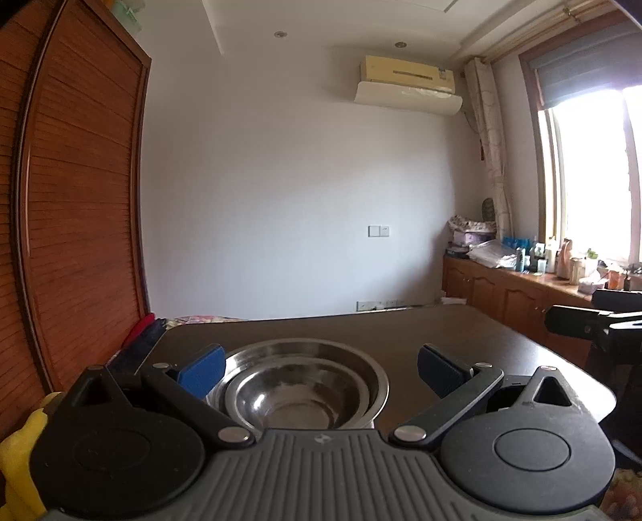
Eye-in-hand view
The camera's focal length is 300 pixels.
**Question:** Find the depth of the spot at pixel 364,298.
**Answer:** 221.5 centimetres.

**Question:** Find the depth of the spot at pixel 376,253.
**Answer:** 215.5 centimetres.

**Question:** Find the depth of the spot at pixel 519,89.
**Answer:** 145.4 centimetres.

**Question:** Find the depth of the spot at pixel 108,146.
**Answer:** 82.0 centimetres.

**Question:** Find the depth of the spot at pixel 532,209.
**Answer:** 159.4 centimetres.

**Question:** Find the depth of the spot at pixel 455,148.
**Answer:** 203.4 centimetres.

